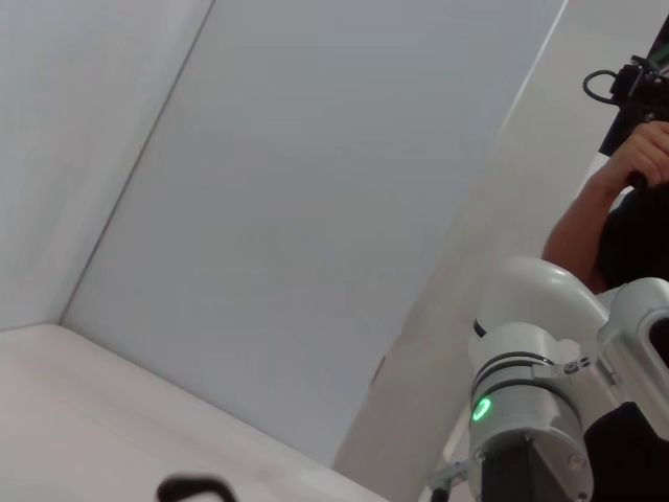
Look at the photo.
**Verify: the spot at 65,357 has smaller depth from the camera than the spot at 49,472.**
no

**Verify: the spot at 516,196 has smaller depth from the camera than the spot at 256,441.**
no

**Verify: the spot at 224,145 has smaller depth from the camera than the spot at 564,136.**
yes

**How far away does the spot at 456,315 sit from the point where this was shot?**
Looks like 156.5 cm.

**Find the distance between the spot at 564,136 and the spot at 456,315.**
Estimated: 49.9 cm.

